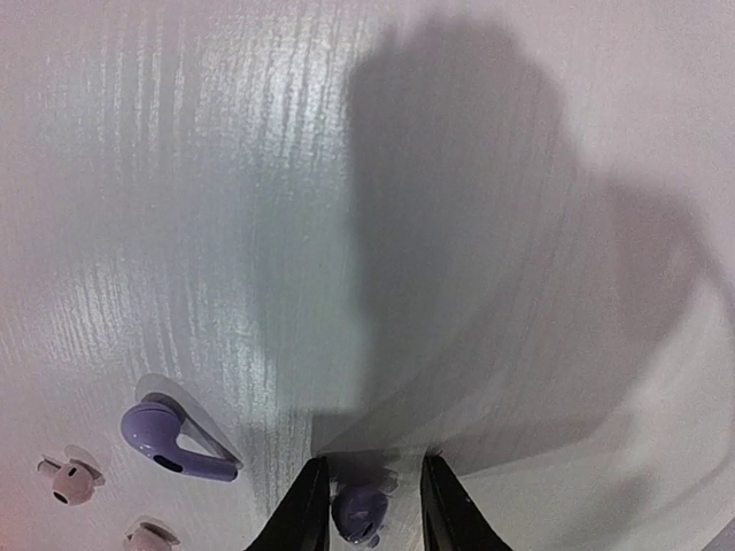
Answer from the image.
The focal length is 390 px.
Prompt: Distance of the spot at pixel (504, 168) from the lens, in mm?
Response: ~66 millimetres

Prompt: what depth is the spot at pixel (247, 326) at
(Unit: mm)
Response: ~78 millimetres

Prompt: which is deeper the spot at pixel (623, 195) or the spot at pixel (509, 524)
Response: the spot at pixel (509, 524)

